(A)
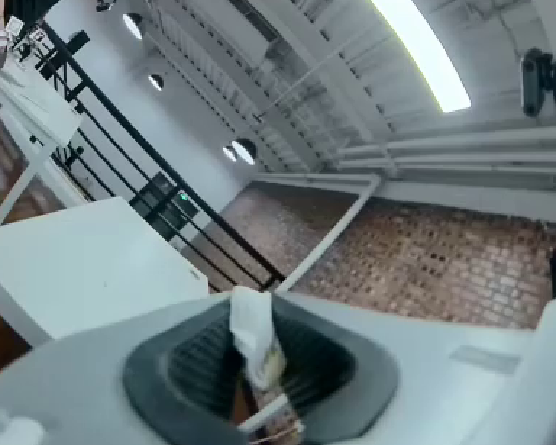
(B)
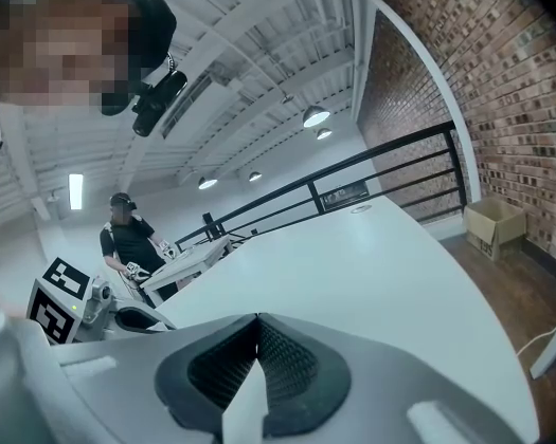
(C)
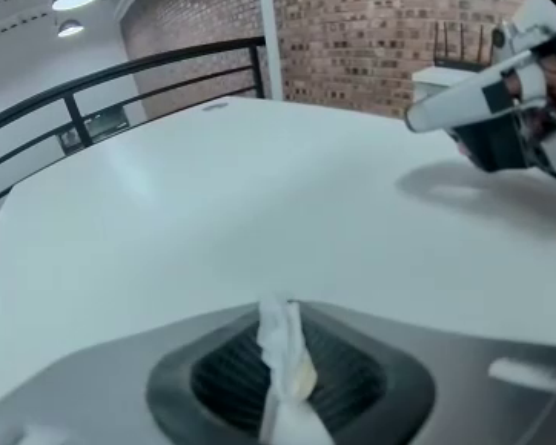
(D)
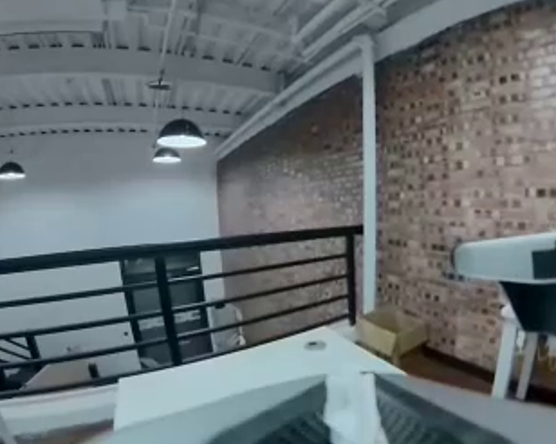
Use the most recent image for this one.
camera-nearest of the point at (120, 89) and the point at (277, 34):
the point at (277, 34)
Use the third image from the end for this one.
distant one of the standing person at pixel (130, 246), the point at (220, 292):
the standing person at pixel (130, 246)
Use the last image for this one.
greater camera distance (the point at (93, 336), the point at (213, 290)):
the point at (213, 290)
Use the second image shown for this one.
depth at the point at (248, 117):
3.05 metres
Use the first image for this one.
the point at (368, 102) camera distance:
2.06 metres
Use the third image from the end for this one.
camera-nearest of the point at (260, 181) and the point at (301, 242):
the point at (301, 242)
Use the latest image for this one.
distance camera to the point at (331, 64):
2.31 metres
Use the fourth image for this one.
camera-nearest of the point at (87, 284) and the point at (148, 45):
the point at (148, 45)
